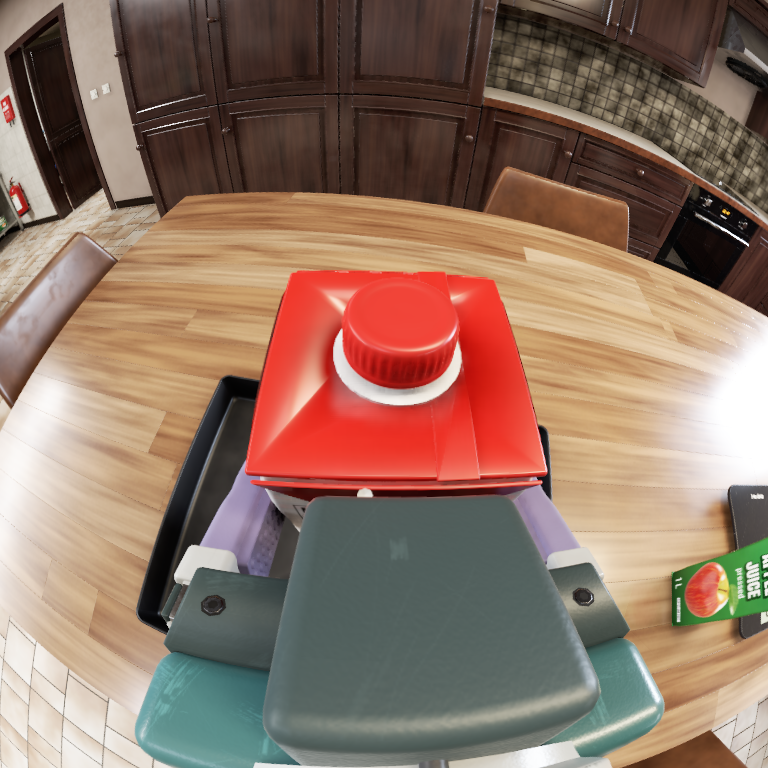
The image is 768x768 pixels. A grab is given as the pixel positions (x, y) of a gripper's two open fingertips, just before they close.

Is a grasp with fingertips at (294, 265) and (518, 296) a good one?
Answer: No

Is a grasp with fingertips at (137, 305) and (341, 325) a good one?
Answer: No

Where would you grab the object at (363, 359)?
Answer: [[299, 336], [496, 358]]

